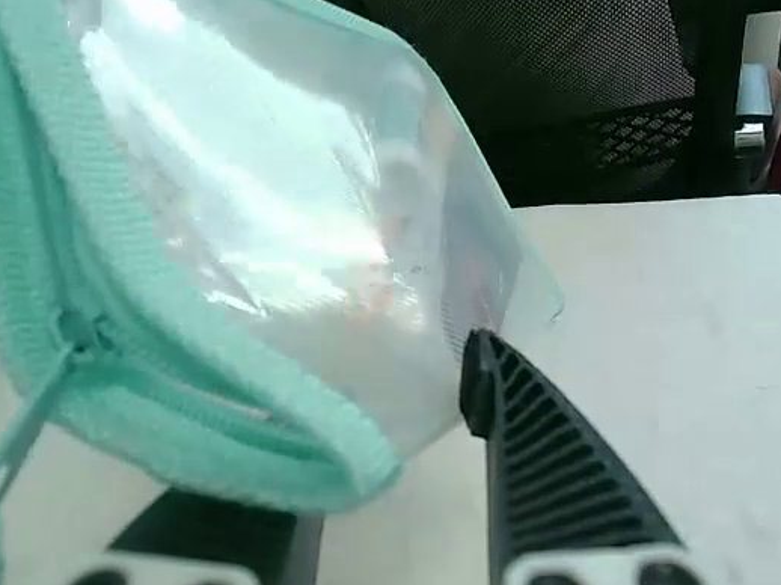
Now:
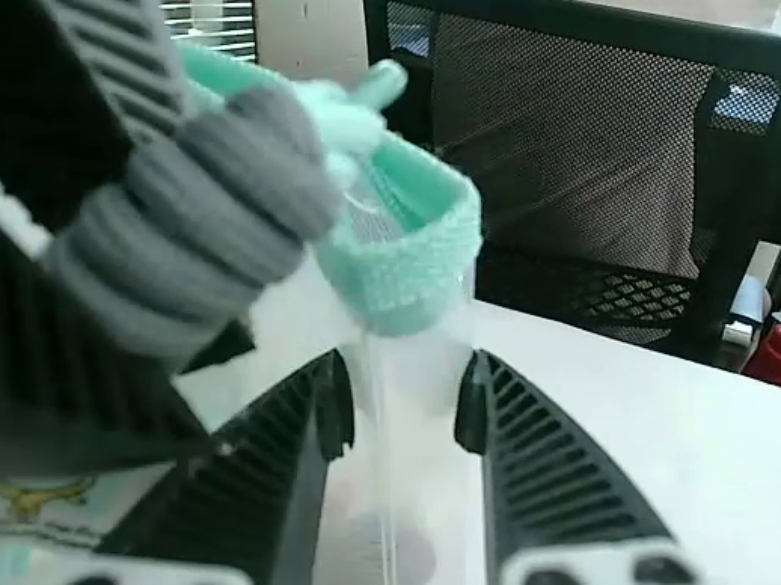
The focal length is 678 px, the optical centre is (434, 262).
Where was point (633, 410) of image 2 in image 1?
[645, 273]
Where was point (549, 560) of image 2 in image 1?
on the gripper
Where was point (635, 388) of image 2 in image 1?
[643, 248]
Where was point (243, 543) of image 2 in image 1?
on the gripper
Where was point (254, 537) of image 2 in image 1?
on the gripper
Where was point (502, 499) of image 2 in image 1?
on the gripper
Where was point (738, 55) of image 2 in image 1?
out of view
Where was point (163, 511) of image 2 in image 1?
on the gripper
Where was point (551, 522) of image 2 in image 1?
on the gripper
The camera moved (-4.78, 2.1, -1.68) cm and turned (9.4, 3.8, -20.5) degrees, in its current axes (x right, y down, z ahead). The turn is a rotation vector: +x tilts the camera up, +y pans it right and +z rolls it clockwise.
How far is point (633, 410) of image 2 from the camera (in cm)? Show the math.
In image 1: (645, 273)
Lens distortion: small
With the camera's turn undone = (645, 273) rotated by (-9.4, -3.8, 20.5) degrees = (565, 448)
Disparity in x = 565 − 633 = -68 px
Pixels from centre = 565 − 434 = 131 px
Depth = (focal length × move right − pixels from centre × move ahead) ÷ disparity = (678 × (-4.78) − 131 × (-1.68)) ÷ (-68) = (-3240.84 − (-220.08)) ÷ (-68) = -3020.76 ÷ (-68) = 44.4 cm
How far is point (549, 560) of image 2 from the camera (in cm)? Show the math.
In image 1: it moves with the camera, so can't triangulate
Depth ≈ 7.7 cm
